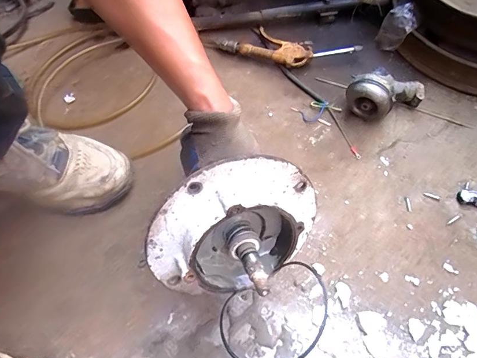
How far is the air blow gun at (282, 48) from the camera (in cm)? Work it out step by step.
Edges: (204, 40), (362, 48)
Actual size ≈ 30.5 cm
Apparent size = sqrt((362 - 204)^2 + (48 - 40)^2) = 158 px
Focal length ≈ 350 px
Distance from the camera = focal length * actual size / apparent size = 350 * 30.5 / 158 = 67.6 cm
